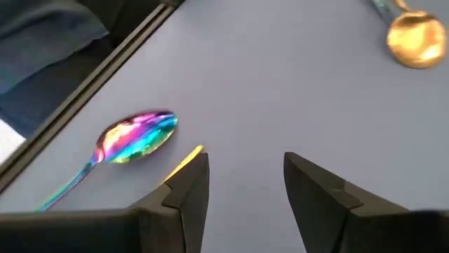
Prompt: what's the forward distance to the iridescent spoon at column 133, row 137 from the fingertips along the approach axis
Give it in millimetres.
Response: 71

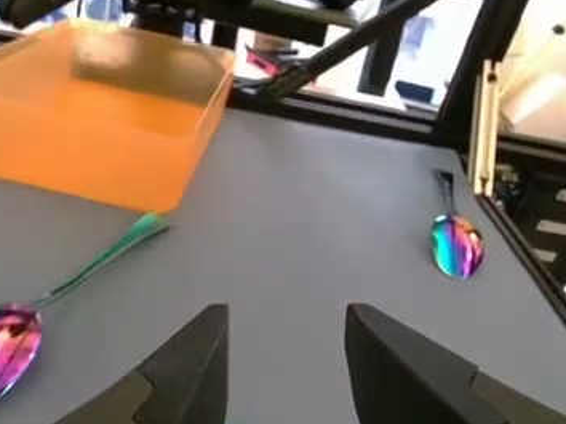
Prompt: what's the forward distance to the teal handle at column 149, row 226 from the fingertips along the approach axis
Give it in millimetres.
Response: 249

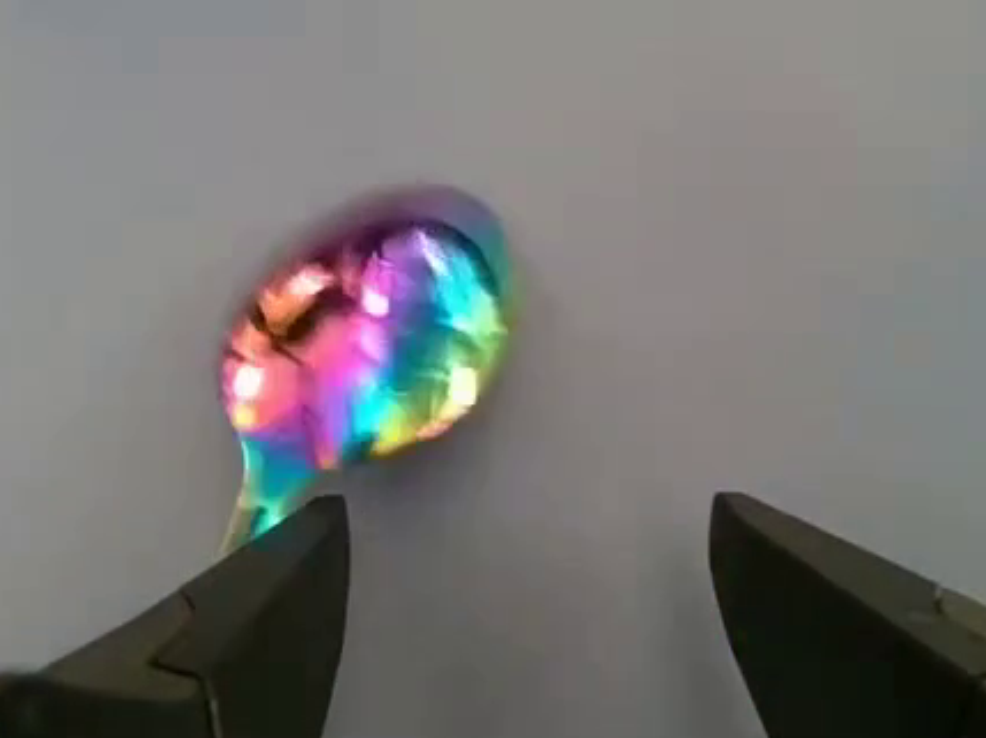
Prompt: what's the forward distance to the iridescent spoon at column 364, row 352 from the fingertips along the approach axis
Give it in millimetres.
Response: 17

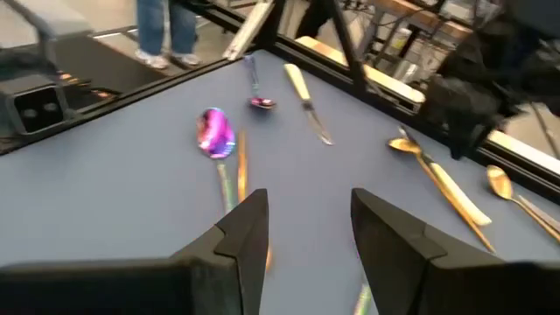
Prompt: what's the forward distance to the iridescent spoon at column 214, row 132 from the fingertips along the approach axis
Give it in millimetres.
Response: 229

